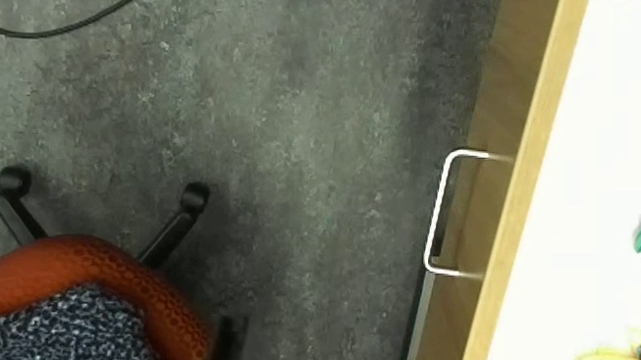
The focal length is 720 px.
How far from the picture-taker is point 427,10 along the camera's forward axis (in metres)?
1.303

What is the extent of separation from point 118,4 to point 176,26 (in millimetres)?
109

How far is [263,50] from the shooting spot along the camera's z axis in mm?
1337

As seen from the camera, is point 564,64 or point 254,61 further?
point 254,61

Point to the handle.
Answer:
[439, 215]

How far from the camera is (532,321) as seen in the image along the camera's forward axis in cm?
65.2

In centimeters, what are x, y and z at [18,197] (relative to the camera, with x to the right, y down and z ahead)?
(-58.4, 3.5, 137.7)

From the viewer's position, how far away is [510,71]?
53.3cm

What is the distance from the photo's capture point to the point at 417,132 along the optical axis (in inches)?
54.33

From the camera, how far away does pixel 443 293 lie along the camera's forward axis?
0.634m

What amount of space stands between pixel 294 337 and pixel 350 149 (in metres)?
0.444

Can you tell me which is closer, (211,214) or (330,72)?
(330,72)

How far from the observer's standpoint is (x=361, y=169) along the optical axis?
4.624ft

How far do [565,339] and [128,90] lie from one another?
0.977 meters

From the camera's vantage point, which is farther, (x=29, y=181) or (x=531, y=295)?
(x=29, y=181)

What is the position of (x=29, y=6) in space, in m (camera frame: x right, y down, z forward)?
(-0.527, -0.313, 1.325)

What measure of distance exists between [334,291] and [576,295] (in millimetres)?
896

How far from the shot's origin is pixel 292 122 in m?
1.381
